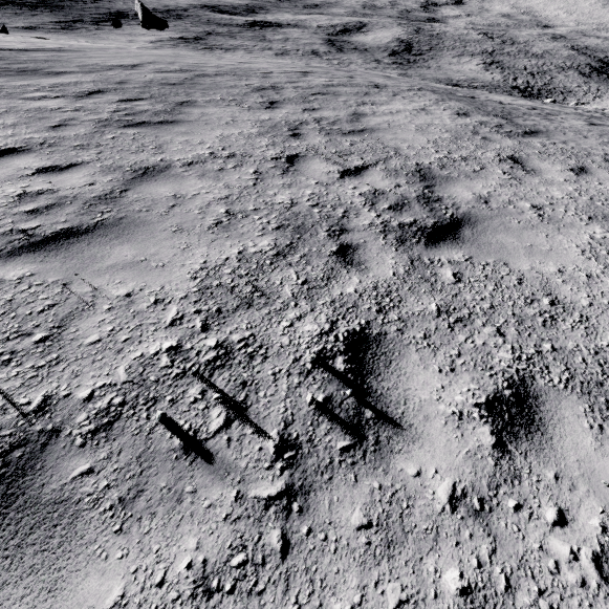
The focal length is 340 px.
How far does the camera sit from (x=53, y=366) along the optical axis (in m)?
2.25

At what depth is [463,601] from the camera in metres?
1.44

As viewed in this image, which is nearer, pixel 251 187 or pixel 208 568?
pixel 208 568

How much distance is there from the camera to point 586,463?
190cm

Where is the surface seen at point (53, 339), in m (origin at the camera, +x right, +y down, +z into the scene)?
(-1.75, 0.24, 2.42)

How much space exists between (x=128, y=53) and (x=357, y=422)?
1768 centimetres

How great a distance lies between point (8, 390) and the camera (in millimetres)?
2106

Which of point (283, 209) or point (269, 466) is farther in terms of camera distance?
point (283, 209)

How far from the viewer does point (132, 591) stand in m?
1.44

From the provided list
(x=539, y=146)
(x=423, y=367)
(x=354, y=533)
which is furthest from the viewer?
(x=539, y=146)

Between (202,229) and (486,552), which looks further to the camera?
(202,229)

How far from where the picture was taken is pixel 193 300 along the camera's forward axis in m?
2.79

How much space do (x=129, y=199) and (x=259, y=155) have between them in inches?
90.4

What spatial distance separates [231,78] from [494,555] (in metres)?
13.0

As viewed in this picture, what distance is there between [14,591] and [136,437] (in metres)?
0.70

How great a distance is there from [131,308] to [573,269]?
4.23m

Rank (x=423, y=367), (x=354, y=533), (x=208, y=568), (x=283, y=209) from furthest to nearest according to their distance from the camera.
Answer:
(x=283, y=209), (x=423, y=367), (x=354, y=533), (x=208, y=568)

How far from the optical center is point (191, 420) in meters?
2.01

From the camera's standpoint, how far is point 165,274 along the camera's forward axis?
3.03 meters

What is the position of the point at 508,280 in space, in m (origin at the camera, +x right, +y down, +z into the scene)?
(2.00, -0.24, 3.21)

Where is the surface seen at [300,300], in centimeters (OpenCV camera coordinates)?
(-3, -4, 286)

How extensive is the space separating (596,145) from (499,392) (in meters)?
8.22

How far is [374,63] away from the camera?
193 feet
